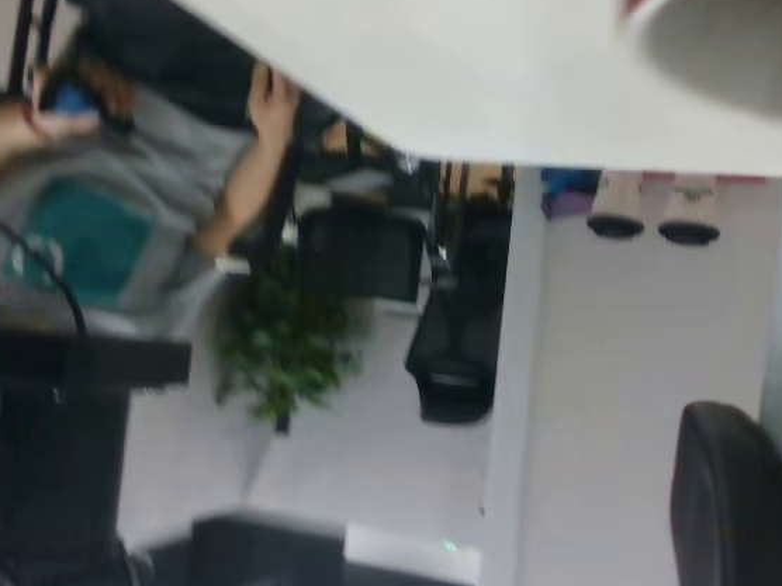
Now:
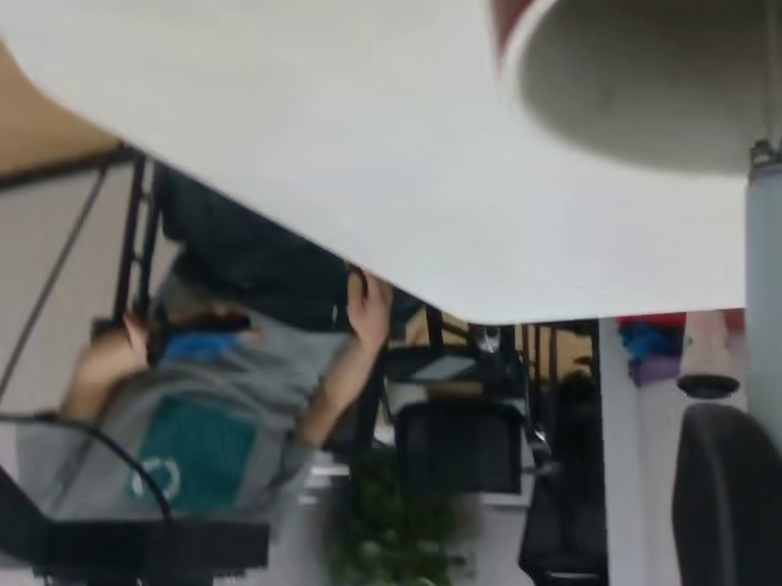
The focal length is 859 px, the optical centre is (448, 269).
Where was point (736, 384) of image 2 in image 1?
[641, 227]
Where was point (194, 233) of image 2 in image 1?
[95, 3]
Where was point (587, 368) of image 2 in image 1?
[494, 191]
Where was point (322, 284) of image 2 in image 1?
[234, 79]
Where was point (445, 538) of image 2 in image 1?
[335, 336]
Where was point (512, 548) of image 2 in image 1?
[400, 351]
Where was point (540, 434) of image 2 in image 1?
[442, 250]
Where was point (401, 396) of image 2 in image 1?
[305, 198]
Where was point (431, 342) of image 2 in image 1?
[348, 153]
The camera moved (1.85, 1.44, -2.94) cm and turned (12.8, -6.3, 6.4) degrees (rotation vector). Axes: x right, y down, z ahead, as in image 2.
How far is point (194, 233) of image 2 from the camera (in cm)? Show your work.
In image 1: (95, 3)
Lens distortion: small
With the camera's turn undone = (95, 3) rotated by (-12.8, 6.3, -6.4) degrees = (197, 241)
Shift in y = 241 - 233 = 8 px, too small to triangulate
Depth by eye ≈ 135.8 cm
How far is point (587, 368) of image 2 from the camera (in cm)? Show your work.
In image 1: (494, 191)
Lens distortion: small
With the camera's turn undone = (494, 191) rotated by (-12.8, 6.3, -6.4) degrees = (592, 374)
Shift in y = 374 - 368 = 6 px, too small to triangulate
Depth by eye ≈ 335.7 cm
